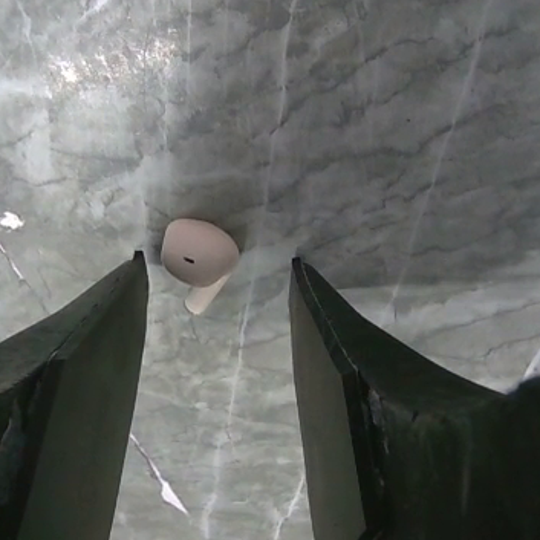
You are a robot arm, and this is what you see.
tool tip to the beige earbud (millimeters): 7
